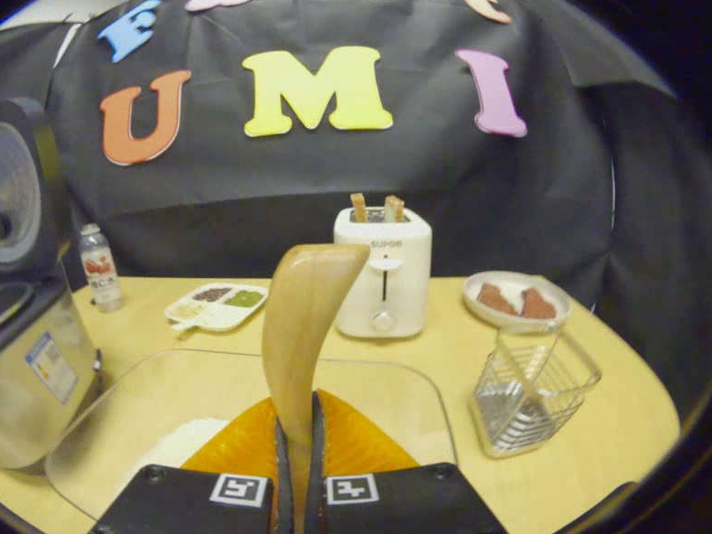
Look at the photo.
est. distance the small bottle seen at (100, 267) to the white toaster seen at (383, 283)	49.3 centimeters
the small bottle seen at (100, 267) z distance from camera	38.2 centimeters
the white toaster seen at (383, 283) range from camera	35.5 centimeters
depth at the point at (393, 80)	58.5 centimeters
